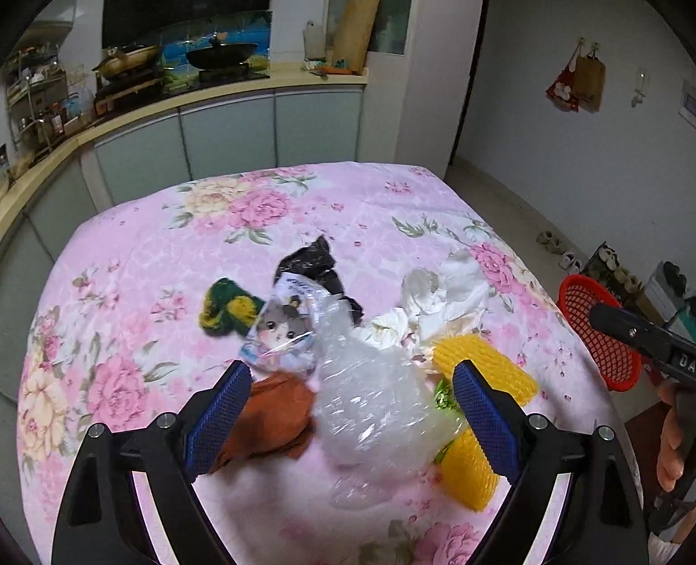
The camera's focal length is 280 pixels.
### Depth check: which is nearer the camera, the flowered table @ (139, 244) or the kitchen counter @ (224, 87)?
flowered table

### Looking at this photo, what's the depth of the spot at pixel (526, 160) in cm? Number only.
166.5

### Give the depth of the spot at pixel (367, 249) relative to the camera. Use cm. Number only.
29.9

